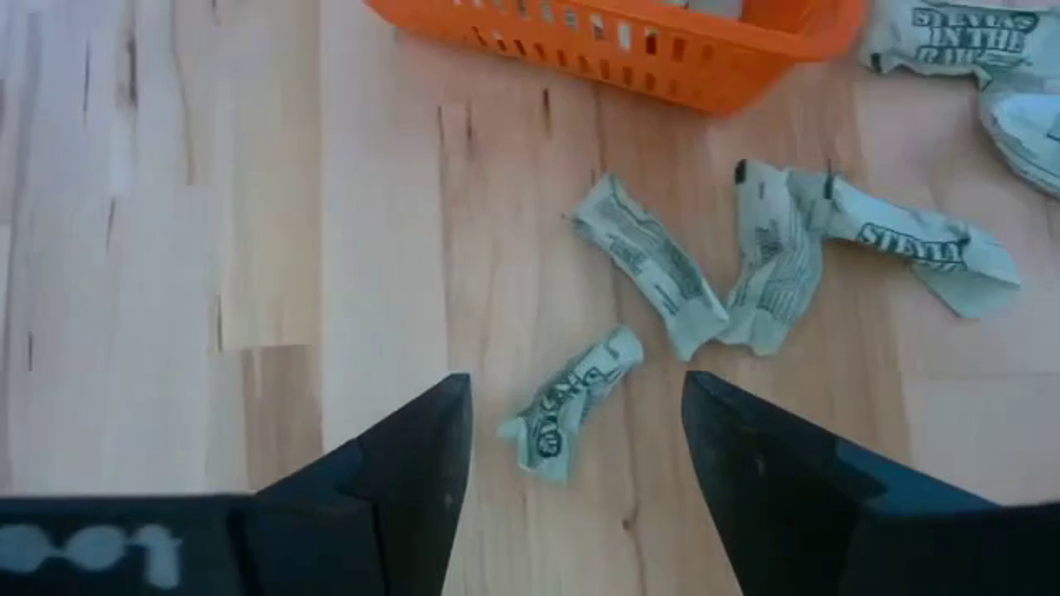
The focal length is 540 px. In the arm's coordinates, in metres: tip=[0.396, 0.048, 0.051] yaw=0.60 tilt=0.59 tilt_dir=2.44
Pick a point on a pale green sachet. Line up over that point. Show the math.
Pale green sachet: at (542, 429)
Spot straight below the gripper: (597, 403)
Error right in the image ≈ -0.016 m
Error up in the image ≈ -0.007 m
Image right, in the arm's axes = (cos(yaw), sin(yaw)) = (cos(0.60), sin(0.60)) = (0.825, 0.565)
Image up, in the arm's axes = (-sin(yaw), cos(yaw)) = (-0.565, 0.825)
Move = error right × image right + error up × image up = -0.016 × (0.825, 0.565) + (-0.007) × (-0.565, 0.825) = (-0.009, -0.015) m
Goal = tip + move = (0.396, 0.048) + (-0.009, -0.015) = (0.387, 0.033) m
Length of the move = √((-0.009)² + (-0.015)²) = 0.017 m
Lined up before moving (within 0.02 m)? 0.017 < 0.02, so yes
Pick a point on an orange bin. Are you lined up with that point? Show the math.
Orange bin: at (693, 58)
Spot straight below the gripper: (597, 403)
Error right in the image ≈ 0.028 m
Error up in the image ≈ 0.083 m
Image right, in the arm's axes = (cos(yaw), sin(yaw)) = (cos(0.60), sin(0.60)) = (0.825, 0.565)
Image up, in the arm's axes = (-sin(yaw), cos(yaw)) = (-0.565, 0.825)
Move = error right × image right + error up × image up = 0.028 × (0.825, 0.565) + 0.083 × (-0.565, 0.825) = (-0.024, 0.084) m
Goal = tip + move = (0.396, 0.048) + (-0.024, 0.084) = (0.372, 0.132) m
Length of the move = √((-0.024)² + 0.084²) = 0.087 m
Lined up (within 0.02 m)? 0.087 ≥ 0.02, so no
